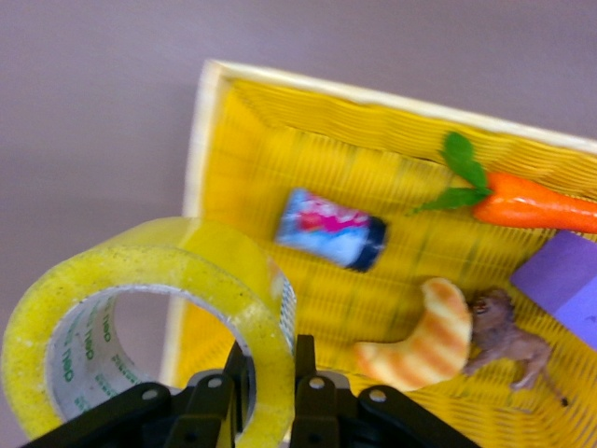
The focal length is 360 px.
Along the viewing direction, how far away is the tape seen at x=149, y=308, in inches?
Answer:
approx. 13.9 inches
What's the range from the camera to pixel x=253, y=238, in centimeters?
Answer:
approx. 32.3 centimeters
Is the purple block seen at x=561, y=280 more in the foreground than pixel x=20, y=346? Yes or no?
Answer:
no
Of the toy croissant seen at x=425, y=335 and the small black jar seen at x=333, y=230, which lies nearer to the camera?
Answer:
the small black jar
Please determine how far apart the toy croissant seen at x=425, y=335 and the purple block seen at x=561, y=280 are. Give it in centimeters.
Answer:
approx. 11.4 centimeters
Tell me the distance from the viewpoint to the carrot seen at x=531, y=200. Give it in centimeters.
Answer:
approx. 27.4 centimeters
